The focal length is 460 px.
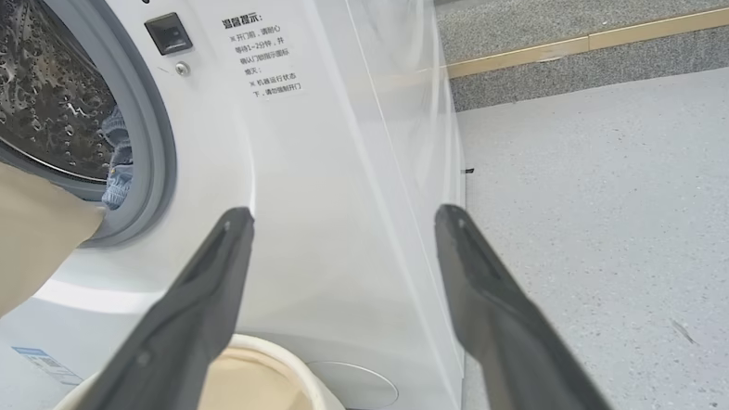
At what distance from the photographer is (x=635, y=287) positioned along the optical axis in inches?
25.06

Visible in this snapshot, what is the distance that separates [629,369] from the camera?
0.56 meters

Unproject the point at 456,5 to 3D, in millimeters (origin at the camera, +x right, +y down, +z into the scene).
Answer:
(254, -553, 1259)

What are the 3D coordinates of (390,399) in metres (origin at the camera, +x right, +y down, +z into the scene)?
(0.030, 0.223, 0.535)

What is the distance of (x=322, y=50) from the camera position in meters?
0.25

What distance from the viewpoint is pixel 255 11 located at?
24.2cm

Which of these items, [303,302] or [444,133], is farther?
[444,133]

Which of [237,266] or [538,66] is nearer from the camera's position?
[237,266]

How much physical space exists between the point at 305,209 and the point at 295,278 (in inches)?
3.48

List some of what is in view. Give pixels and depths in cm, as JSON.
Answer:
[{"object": "basket", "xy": [273, 395], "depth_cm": 48.7}, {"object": "raised kerb", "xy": [682, 19], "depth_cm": 87.1}]

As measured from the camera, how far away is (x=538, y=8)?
3.551 feet

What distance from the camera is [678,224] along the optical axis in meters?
0.69

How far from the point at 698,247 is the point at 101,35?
29.78 inches

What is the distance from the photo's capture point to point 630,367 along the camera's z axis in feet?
1.84

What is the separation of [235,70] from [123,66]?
9.3cm

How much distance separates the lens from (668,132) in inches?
32.86

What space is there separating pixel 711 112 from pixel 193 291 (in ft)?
3.33

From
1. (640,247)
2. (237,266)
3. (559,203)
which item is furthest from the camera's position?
(559,203)
